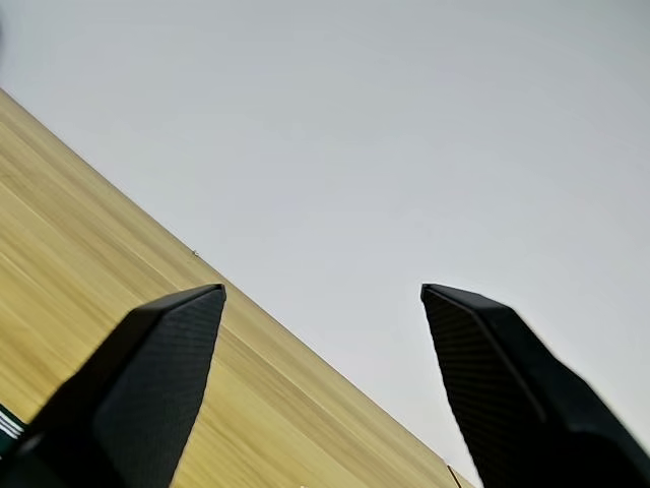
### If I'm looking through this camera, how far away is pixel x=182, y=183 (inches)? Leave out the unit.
27.1

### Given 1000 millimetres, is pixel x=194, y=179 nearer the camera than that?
yes

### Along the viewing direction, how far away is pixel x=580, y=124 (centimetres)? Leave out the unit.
58.6

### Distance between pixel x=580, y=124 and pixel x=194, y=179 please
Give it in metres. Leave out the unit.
0.786

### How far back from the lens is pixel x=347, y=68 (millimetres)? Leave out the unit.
596

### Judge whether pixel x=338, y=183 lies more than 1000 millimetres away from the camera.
no

